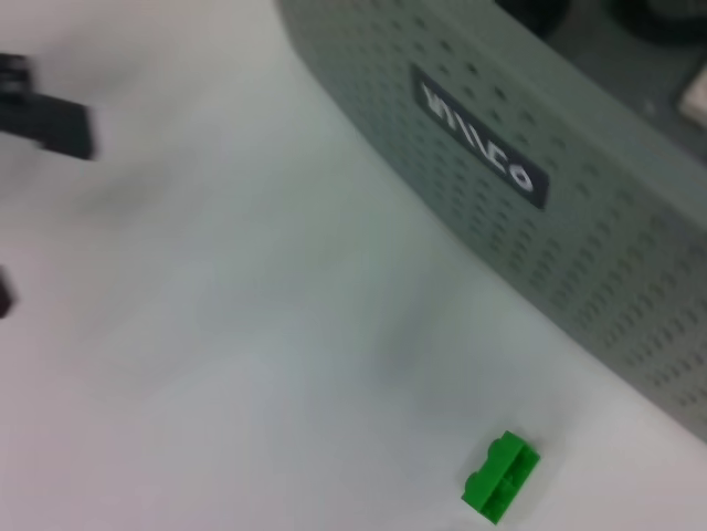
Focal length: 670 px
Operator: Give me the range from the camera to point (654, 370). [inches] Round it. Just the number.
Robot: 9
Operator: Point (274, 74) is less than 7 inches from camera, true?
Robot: nope
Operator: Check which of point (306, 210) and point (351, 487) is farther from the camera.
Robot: point (306, 210)
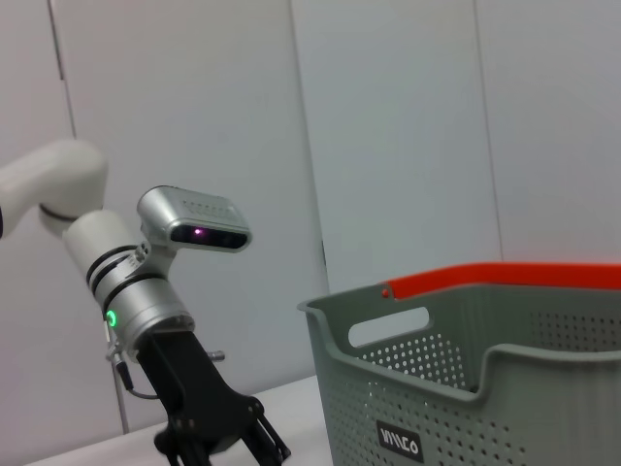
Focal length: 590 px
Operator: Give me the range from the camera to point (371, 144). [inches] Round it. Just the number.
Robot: 35
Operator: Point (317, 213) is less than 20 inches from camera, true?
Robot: nope
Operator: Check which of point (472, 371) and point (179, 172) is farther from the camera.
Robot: point (179, 172)
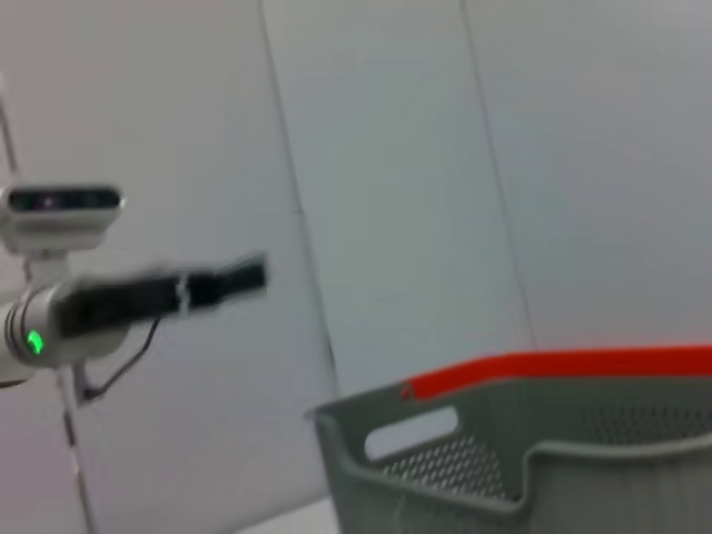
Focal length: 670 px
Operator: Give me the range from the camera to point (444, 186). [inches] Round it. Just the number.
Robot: 31
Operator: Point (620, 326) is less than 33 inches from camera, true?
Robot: yep
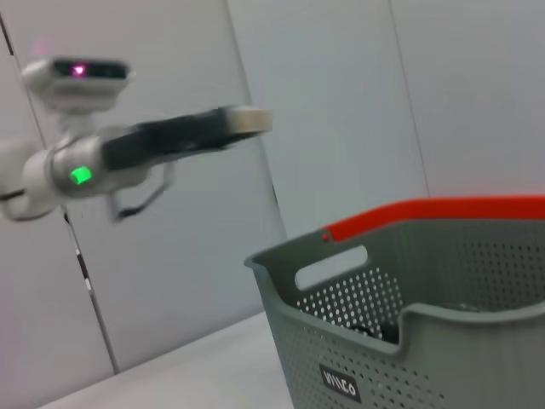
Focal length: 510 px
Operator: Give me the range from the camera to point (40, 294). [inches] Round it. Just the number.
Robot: 33
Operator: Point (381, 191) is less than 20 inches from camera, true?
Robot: nope
